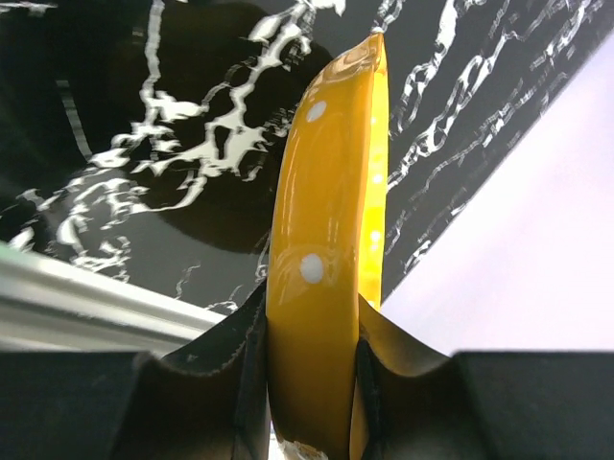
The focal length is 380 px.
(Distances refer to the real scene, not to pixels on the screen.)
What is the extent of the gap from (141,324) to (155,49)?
6.10 inches

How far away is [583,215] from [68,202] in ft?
1.273

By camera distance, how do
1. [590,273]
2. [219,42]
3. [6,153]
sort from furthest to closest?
[590,273] > [219,42] > [6,153]

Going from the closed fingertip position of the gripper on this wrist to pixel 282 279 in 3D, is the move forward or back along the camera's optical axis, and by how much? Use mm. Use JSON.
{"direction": "back", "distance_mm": 49}

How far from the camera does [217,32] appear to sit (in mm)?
157

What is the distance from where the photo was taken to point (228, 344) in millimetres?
86

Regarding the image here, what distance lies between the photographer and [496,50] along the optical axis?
0.887ft

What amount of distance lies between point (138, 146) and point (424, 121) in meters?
0.191

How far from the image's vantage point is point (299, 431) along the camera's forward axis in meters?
0.101

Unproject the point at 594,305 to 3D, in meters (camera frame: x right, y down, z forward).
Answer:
(0.232, 0.058, 0.304)

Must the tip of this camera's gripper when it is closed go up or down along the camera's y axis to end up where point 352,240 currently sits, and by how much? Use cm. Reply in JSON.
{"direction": "up", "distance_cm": 1.8}

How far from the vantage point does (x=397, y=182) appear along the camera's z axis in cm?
28.6

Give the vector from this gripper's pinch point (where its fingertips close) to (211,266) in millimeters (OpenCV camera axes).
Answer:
(-57, 0, 75)

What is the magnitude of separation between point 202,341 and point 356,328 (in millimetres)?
37

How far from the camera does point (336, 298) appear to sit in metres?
0.095

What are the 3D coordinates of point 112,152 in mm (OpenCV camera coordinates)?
(-84, -35, 159)

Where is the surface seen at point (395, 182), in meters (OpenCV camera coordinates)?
(0.064, -0.039, 0.284)

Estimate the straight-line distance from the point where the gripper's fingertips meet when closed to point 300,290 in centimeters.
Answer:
5.2

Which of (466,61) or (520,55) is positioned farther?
(520,55)

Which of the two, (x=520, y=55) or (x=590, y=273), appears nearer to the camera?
(x=520, y=55)

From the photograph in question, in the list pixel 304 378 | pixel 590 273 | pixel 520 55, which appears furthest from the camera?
pixel 590 273

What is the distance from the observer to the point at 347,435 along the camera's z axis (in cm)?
9.5

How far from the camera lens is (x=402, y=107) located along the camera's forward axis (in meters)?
0.246

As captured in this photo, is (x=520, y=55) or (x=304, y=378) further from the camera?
(x=520, y=55)

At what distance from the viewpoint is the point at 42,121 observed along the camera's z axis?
0.456 feet

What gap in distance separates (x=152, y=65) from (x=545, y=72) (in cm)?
33.0

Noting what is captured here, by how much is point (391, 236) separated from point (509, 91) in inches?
6.08
